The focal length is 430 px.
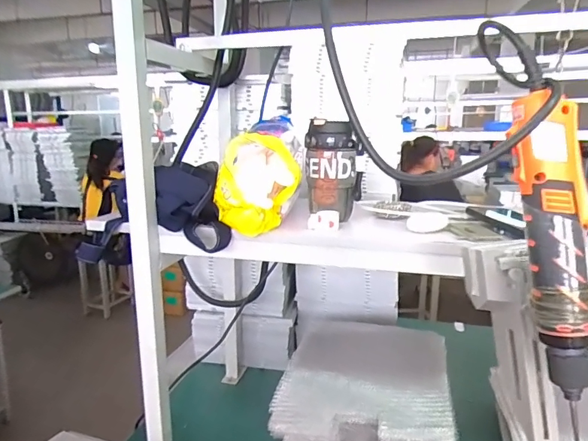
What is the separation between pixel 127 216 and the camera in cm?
66.4

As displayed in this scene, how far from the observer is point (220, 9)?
32.83 inches

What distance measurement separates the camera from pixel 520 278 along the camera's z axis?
348 mm

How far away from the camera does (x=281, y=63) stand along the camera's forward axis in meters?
0.920

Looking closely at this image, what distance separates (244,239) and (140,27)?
1.084 feet

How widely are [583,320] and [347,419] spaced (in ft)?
1.559

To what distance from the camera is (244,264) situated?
3.321 ft

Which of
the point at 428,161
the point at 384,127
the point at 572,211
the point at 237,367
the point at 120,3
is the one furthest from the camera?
the point at 428,161

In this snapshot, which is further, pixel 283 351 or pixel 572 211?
pixel 283 351

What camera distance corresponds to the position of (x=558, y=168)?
0.296 m

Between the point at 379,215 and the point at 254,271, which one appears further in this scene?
the point at 254,271

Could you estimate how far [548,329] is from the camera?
302 mm

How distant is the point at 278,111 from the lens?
0.943 m

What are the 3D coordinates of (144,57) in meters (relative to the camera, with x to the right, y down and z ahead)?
(-0.213, -0.233, 0.615)

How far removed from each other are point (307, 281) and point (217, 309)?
0.772ft

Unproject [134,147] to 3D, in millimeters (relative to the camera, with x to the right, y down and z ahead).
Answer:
(-227, -104, 615)

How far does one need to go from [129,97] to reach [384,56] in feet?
1.861

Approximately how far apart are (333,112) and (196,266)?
0.490m

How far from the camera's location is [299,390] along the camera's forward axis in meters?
0.736

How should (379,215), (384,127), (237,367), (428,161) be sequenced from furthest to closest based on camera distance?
(428,161) → (237,367) → (384,127) → (379,215)

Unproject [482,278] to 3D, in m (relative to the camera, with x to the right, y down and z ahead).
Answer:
(0.164, 0.051, 0.375)

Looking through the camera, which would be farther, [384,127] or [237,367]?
[237,367]

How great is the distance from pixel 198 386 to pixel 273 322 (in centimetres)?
23.0
